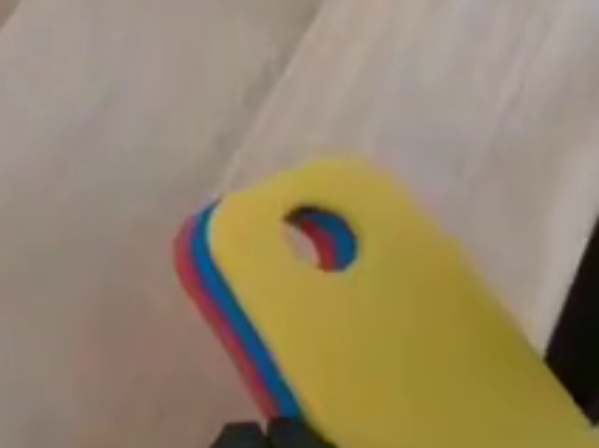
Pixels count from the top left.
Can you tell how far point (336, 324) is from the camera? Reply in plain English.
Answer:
The camera is separated from point (336, 324) by 11.4 centimeters.
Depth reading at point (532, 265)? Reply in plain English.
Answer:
Relative to the camera, point (532, 265) sits at a depth of 19.5 centimeters.
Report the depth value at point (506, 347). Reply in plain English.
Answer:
Judging by eye, point (506, 347) is 12.1 centimeters from the camera.
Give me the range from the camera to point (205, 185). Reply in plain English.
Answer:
In this image, the depth of point (205, 185) is roughly 16.6 centimeters.
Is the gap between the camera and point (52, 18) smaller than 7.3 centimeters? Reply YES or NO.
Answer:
NO
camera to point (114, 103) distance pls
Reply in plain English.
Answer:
Relative to the camera, point (114, 103) sits at a depth of 16.2 centimeters.
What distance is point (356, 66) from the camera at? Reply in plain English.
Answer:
Point (356, 66) sits 18.8 centimeters from the camera.
